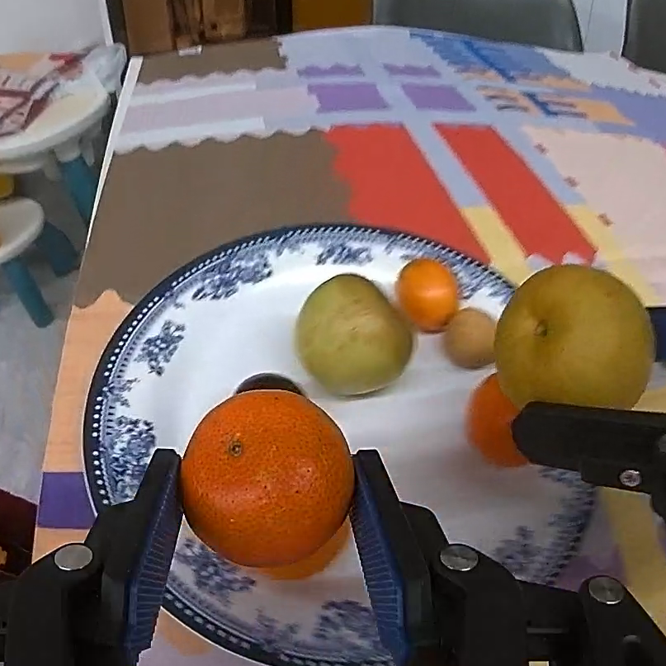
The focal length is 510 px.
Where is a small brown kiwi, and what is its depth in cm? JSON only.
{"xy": [469, 333], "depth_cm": 20.8}
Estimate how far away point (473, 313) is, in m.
0.21
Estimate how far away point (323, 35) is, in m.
0.56
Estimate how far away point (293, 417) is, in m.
0.11
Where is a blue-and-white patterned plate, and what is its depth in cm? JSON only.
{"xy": [213, 326], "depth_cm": 23.8}
